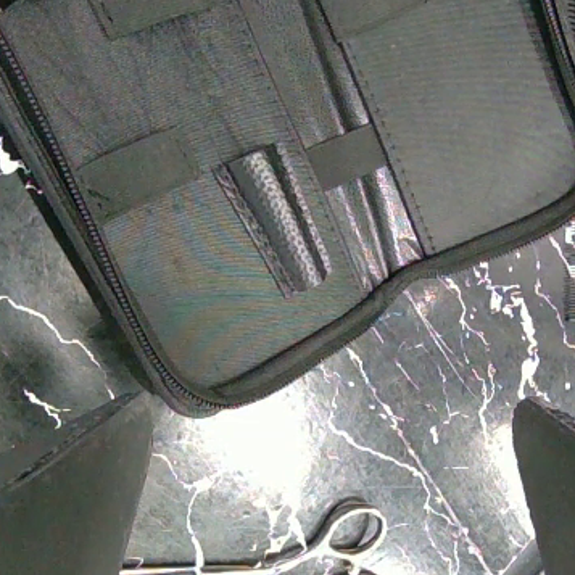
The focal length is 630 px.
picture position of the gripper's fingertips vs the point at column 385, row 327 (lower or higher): Lower.
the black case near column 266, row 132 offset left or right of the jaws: 26 millimetres left.
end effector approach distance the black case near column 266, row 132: 123 millimetres.
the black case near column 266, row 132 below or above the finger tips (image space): Above.
